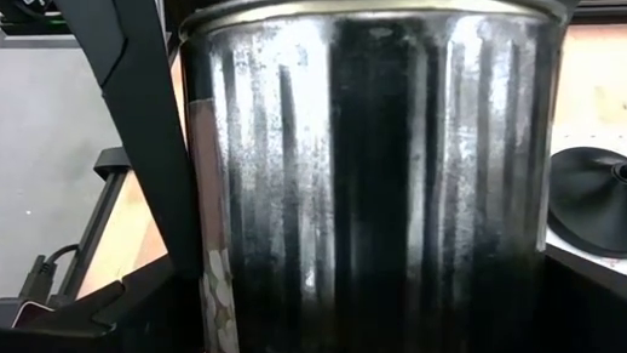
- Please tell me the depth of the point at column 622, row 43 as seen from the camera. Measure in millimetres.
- 470 mm
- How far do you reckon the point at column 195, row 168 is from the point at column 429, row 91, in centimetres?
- 4.4 cm
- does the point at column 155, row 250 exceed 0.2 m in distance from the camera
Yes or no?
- Yes
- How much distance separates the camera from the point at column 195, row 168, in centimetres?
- 7.4 cm
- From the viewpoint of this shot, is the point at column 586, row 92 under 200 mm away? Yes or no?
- No
